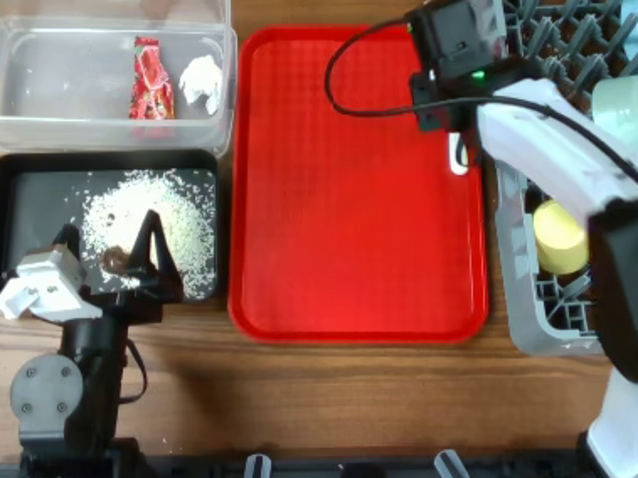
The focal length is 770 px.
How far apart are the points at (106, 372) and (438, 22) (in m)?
0.433
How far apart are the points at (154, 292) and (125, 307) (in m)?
0.034
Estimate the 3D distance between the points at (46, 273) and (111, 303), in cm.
9.8
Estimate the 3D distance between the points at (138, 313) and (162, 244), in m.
0.070
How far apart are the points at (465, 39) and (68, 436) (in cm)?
47.9
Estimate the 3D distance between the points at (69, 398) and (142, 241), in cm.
16.4
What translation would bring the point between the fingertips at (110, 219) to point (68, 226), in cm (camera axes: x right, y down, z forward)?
-4.5, 0.7, 1.1
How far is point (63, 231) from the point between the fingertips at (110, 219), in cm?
4.9
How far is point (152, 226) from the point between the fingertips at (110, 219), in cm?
5.7
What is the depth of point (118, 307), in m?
0.681
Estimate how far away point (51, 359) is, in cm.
60.0
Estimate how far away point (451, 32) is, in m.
0.710
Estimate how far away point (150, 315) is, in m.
0.706
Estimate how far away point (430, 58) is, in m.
0.736
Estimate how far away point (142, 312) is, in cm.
69.5
